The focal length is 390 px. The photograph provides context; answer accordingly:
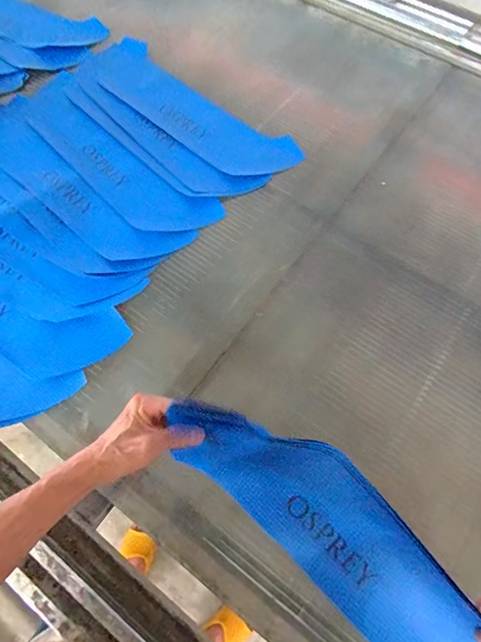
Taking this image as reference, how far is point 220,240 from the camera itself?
2.078 ft

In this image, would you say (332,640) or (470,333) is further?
(470,333)

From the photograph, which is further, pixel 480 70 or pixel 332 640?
pixel 480 70

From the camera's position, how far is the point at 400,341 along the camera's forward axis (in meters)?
0.572

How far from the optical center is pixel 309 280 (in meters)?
0.620

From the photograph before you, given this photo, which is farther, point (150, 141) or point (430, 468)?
point (150, 141)

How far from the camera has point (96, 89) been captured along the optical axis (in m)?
0.748

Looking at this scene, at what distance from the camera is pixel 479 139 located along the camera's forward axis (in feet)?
2.413

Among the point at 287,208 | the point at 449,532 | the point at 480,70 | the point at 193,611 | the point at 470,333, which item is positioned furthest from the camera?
the point at 193,611

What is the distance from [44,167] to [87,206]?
0.107 m

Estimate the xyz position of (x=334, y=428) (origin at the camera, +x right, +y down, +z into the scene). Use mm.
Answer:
(125, 143, 520)

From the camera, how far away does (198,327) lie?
0.580 metres

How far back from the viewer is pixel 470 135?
73.9cm

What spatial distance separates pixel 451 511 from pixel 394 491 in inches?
2.97

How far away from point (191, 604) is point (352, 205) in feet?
3.423

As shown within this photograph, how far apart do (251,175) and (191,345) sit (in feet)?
1.083

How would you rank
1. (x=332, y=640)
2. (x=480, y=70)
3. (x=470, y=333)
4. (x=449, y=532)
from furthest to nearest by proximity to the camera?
1. (x=480, y=70)
2. (x=470, y=333)
3. (x=449, y=532)
4. (x=332, y=640)

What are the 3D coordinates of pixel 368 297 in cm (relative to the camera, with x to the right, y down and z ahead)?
(19.7, -3.7, 60.2)

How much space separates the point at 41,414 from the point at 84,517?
146 mm

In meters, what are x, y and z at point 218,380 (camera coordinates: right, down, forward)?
(-0.031, 0.083, 0.550)

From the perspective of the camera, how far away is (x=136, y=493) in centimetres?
49.6

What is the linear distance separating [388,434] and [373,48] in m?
0.792

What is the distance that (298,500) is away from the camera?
45.5 centimetres
